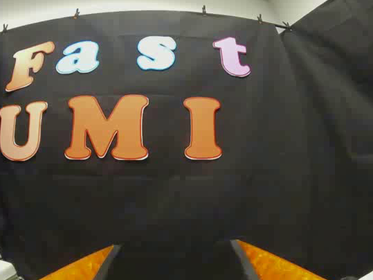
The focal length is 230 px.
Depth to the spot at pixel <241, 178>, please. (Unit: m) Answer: Looks like 1.039 metres.
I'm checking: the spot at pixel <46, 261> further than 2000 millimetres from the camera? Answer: no
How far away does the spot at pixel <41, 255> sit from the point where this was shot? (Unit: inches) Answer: 34.4 inches.
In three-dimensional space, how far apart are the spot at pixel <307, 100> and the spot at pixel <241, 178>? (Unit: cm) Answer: Approximately 66.6 centimetres.
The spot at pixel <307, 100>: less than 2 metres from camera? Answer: yes
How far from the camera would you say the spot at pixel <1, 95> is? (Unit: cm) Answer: That's 102.2 centimetres.
